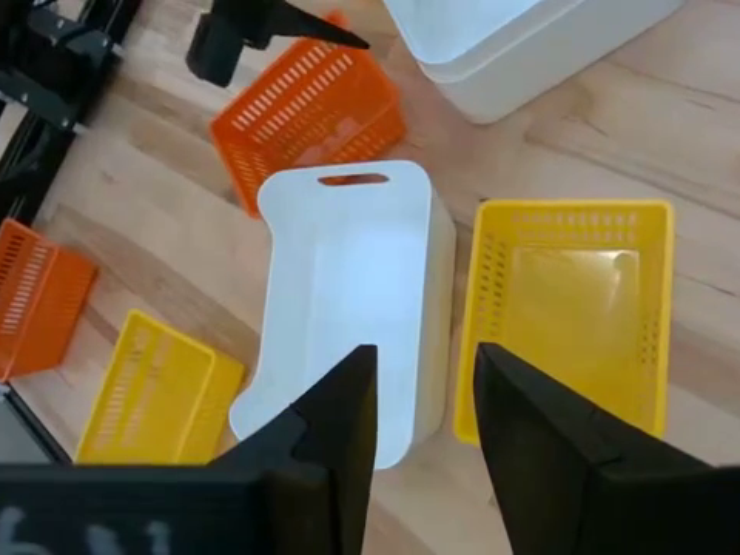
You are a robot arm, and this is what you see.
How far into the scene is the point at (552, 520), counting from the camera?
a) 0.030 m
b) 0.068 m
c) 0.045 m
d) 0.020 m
b
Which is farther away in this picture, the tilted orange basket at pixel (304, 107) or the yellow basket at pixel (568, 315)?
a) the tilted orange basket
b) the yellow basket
a
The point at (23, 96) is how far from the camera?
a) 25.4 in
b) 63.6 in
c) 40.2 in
a
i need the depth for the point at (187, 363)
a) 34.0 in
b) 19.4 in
b
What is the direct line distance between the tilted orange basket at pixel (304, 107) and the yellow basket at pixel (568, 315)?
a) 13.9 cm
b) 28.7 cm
b
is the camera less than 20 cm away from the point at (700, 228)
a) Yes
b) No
b
